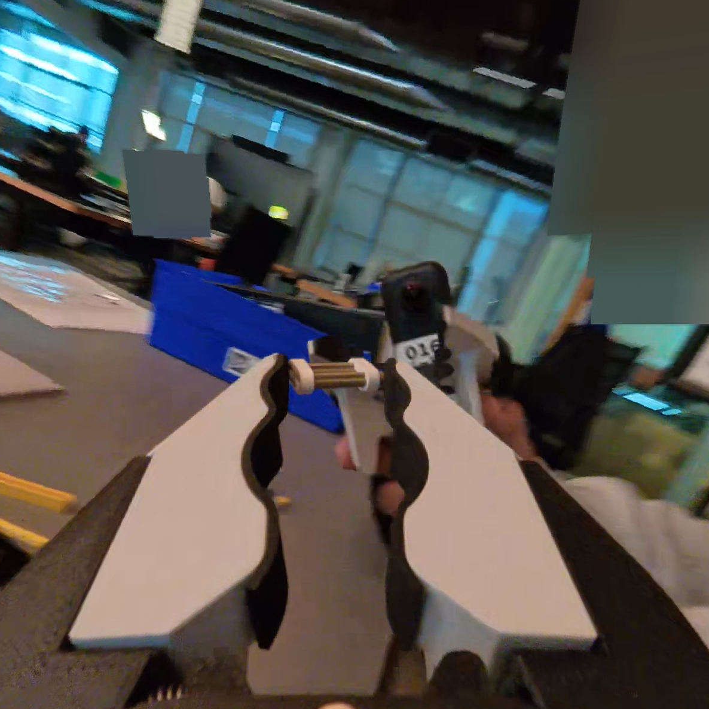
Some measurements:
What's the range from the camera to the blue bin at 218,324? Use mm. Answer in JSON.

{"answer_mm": 561}

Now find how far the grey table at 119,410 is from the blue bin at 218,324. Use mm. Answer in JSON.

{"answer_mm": 193}

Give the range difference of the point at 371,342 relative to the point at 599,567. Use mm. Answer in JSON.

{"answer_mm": 509}

